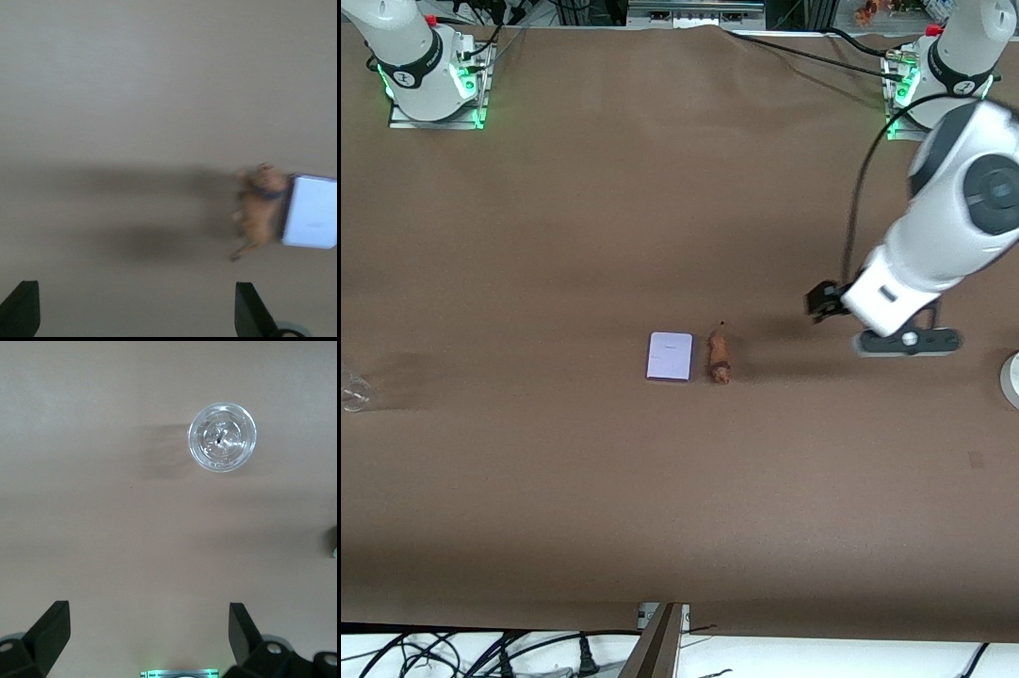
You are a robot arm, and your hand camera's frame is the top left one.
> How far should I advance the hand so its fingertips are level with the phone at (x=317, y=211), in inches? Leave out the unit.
10
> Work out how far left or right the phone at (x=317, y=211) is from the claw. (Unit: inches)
right by 8
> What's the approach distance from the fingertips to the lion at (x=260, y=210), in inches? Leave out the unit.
8
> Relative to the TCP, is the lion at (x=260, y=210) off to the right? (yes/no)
Yes.
